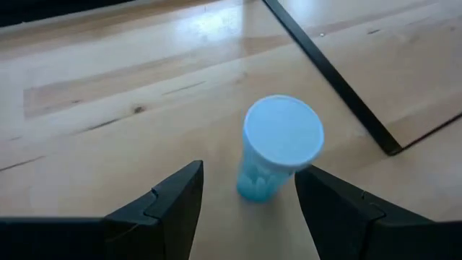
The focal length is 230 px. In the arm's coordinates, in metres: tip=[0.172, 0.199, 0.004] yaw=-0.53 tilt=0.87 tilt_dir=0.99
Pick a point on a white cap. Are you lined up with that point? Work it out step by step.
White cap: at (283, 133)
Going straight down, the gripper lands at: (254, 172)
Offset right in the image ≈ 0.005 m
Offset up in the image ≈ -0.001 m
Image right, in the arm's axes = (cos(yaw), sin(yaw)) = (cos(-0.53), sin(-0.53)) = (0.863, -0.506)
Image up, in the arm's axes = (-sin(yaw), cos(yaw)) = (0.506, 0.863)
Move = offset right · image right + offset up · image up = 0.005 · (0.863, -0.506) + (-0.001) · (0.506, 0.863) = (0.004, -0.003) m
Target = tip + move = (0.172, 0.199) + (0.004, -0.003) = (0.176, 0.196) m
Distance to move = √(0.004² + (-0.003)²) = 0.005 m
Lined up (within 0.02 m)? 0.005 < 0.02, so yes
